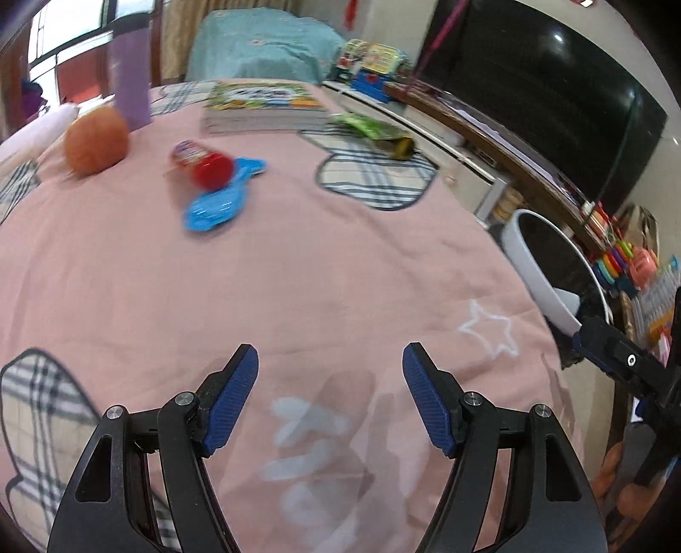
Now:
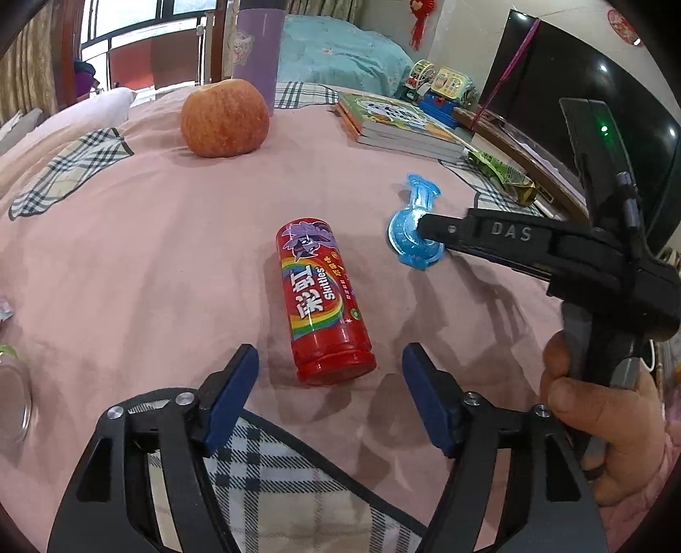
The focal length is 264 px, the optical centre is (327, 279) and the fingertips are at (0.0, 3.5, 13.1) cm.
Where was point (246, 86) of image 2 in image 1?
[104, 112]
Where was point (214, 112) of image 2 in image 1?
[79, 141]
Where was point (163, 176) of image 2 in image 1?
[50, 201]
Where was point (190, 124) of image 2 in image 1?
[67, 154]
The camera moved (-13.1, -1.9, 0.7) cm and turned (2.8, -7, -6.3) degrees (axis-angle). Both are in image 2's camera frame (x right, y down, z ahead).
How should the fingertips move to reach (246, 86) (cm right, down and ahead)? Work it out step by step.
Match in image 1: (104, 112)
Lens distortion: too large to triangulate
Depth by eye ≈ 20.0 cm
Right of the camera ≈ -8.0 cm
Down from the camera ≈ -19.1 cm
Offset = (right, down, depth) - fingertips = (-8.0, -19.1, 20.0) - (0.0, 3.5, 13.1) = (-8.0, -22.6, 6.9) cm
Is that point where the fingertips would close? no
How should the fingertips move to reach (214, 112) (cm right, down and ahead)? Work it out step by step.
Match in image 1: (79, 141)
Lens distortion: too large to triangulate
Depth by eye ≈ 18.7 cm
Right of the camera ≈ -10.2 cm
Down from the camera ≈ -15.1 cm
Offset = (right, down, depth) - fingertips = (-10.2, -15.1, 18.7) - (0.0, 3.5, 13.1) = (-10.2, -18.6, 5.6) cm
Is that point where the fingertips would close? no
